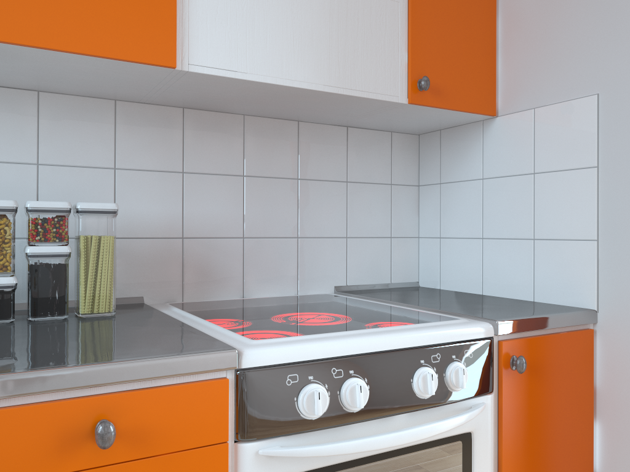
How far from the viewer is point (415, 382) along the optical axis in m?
1.07

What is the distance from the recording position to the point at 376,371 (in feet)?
3.40

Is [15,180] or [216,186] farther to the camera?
[216,186]

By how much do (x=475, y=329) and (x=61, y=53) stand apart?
1.03m

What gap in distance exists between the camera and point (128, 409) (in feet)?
2.70

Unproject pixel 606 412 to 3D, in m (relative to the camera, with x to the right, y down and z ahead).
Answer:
(0.77, 0.46, 1.36)

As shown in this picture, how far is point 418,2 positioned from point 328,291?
91cm

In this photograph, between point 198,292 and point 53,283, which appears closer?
point 53,283

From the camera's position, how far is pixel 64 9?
3.51 ft

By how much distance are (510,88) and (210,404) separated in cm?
128

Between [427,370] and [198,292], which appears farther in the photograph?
[198,292]

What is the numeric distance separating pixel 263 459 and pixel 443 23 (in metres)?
1.25

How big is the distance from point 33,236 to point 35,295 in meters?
0.13

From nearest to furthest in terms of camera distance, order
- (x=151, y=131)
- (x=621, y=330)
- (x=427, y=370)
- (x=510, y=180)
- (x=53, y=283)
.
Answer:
(x=427, y=370) → (x=53, y=283) → (x=621, y=330) → (x=151, y=131) → (x=510, y=180)

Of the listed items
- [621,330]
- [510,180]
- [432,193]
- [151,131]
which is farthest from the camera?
[432,193]

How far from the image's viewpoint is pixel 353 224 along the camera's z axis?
183 cm

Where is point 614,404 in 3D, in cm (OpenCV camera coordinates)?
(78, 43, 135)

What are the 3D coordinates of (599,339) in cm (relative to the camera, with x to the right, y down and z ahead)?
(76, 28, 138)

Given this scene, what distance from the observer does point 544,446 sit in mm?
1286

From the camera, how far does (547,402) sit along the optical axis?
4.24ft

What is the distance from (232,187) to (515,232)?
33.2 inches

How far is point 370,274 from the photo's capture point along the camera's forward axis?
73.5 inches

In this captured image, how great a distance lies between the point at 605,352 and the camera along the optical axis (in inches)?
53.8
